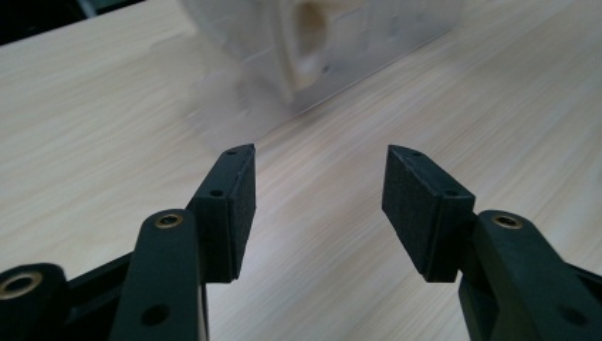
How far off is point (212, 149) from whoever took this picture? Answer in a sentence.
Point (212, 149) is at a depth of 239 millimetres.
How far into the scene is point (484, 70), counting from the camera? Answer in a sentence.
The estimated depth of point (484, 70) from the camera is 287 millimetres.
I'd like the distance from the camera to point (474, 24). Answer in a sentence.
The range from the camera to point (474, 24) is 343 millimetres.
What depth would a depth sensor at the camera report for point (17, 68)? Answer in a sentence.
The z-distance from the camera to point (17, 68) is 333 millimetres.
